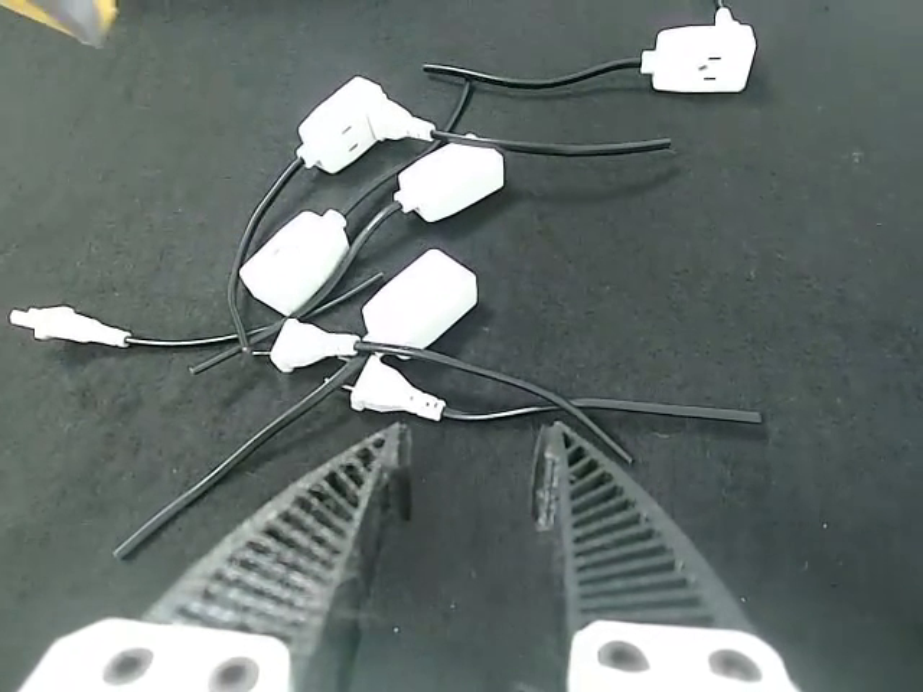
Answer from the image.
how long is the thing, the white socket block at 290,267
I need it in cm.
Roughly 5.8 cm
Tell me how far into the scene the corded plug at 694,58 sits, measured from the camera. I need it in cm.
Roughly 34.9 cm
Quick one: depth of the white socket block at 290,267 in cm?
Roughly 31.0 cm
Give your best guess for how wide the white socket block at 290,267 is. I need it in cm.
Roughly 3.3 cm
